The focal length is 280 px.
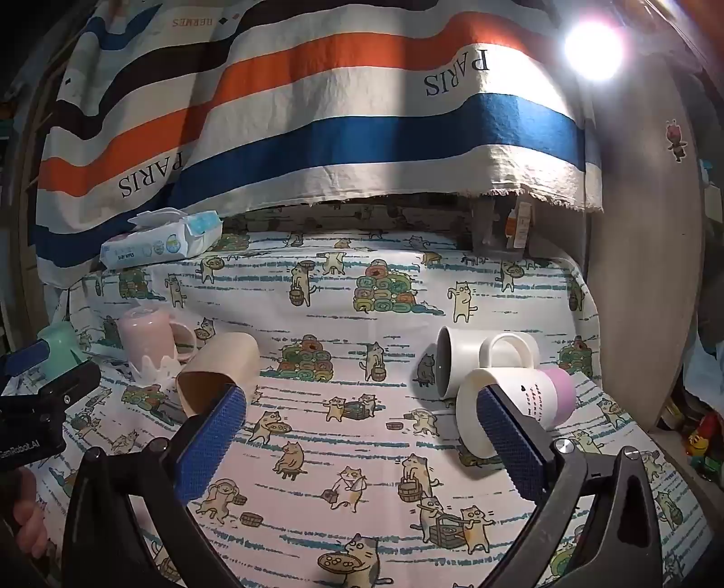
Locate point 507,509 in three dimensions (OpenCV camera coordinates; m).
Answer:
(0.110, 0.154, 0.145)

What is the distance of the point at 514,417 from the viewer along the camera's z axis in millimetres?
78

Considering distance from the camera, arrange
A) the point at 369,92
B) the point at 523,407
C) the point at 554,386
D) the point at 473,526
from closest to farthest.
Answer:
the point at 473,526
the point at 523,407
the point at 554,386
the point at 369,92

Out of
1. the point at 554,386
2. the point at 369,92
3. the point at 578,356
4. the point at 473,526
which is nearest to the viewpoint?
the point at 473,526

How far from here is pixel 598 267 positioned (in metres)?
0.284

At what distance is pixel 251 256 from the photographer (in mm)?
331

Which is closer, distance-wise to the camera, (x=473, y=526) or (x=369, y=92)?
(x=473, y=526)

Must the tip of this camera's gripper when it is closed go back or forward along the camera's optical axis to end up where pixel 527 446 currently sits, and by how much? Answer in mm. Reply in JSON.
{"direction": "back", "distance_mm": 64}

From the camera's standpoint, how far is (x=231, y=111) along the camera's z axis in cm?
29.4

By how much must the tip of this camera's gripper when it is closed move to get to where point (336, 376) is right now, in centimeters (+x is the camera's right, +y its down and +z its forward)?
(-3.4, 5.3, 21.3)

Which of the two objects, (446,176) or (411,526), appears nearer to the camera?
(411,526)

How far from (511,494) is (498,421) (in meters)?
0.147

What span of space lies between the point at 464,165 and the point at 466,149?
0.82 inches

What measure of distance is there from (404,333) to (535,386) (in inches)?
7.00

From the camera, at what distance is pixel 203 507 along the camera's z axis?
14.2 centimetres

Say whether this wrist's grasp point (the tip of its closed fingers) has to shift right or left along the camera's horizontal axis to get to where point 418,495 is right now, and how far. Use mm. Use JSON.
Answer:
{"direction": "right", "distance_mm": 41}

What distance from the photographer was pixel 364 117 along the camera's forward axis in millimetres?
295

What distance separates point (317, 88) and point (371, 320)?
1.035 ft

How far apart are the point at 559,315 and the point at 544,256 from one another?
9.0 cm

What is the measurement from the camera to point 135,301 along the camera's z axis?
1.106 ft

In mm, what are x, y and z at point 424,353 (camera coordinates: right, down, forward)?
(78, 60, 343)

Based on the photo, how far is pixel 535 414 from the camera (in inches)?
7.03

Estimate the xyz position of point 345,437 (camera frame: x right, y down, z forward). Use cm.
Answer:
(-1.5, 12.3, 23.8)

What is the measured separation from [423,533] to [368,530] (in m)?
0.037

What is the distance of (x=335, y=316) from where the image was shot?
339 millimetres

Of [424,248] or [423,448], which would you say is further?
[424,248]

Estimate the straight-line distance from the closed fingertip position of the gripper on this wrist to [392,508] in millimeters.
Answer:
115
